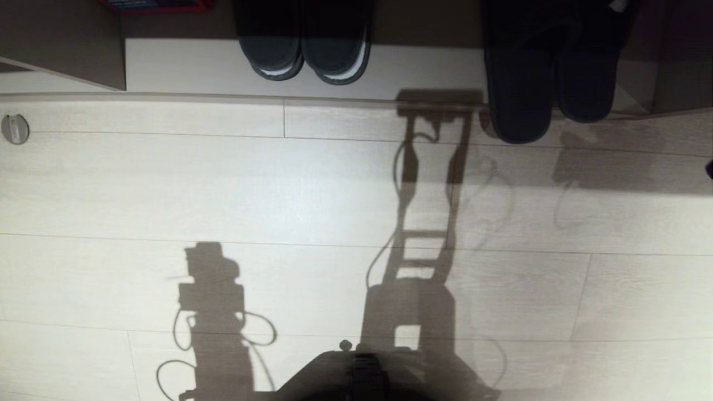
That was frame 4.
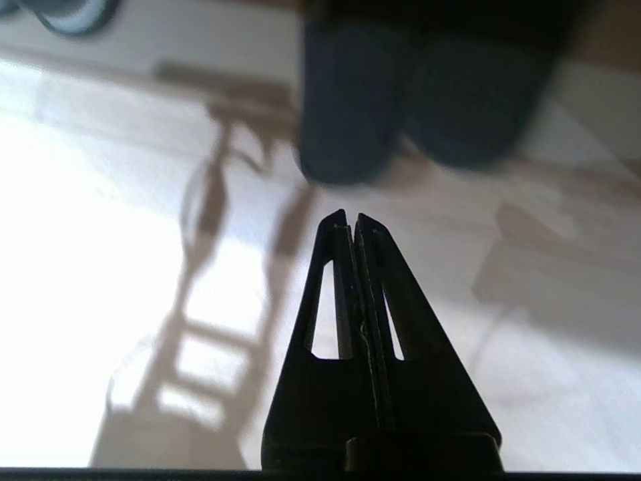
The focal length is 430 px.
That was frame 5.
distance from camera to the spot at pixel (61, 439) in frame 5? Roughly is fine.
47 cm

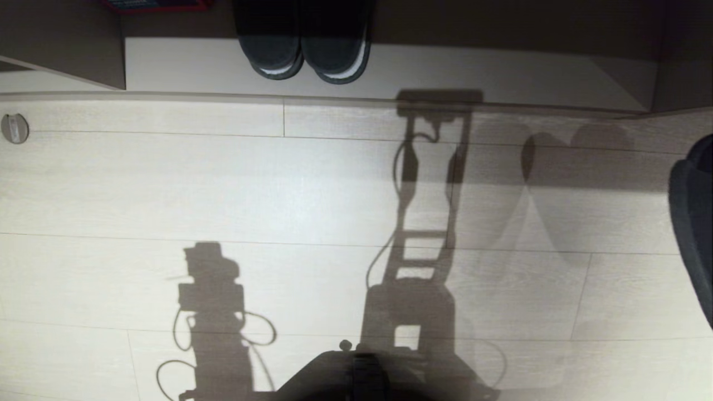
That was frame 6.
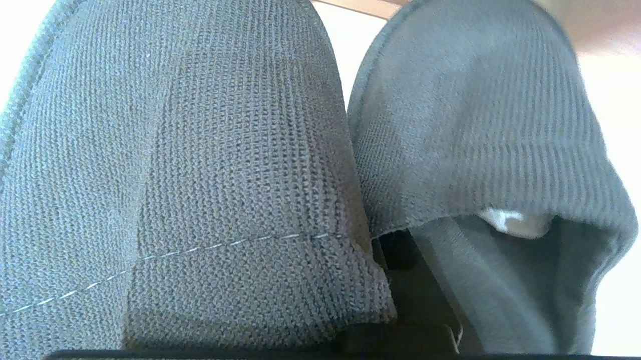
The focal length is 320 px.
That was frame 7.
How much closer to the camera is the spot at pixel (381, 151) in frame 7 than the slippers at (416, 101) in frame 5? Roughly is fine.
21 cm

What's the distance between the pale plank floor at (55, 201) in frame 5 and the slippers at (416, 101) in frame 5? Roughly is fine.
39 cm

